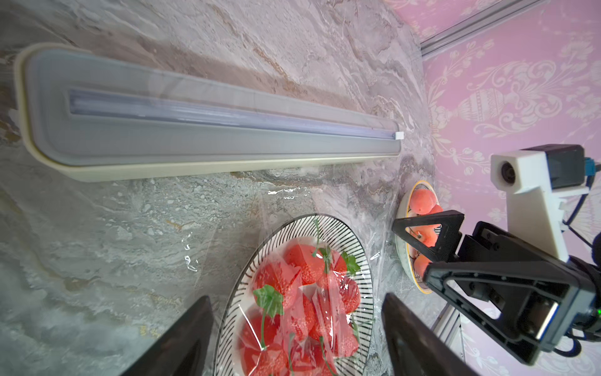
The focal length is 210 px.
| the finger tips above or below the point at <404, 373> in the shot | Above. |
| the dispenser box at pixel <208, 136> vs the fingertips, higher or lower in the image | Higher. |
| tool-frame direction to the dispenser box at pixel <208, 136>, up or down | Up. |
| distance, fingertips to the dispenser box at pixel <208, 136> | 10.2 centimeters. |
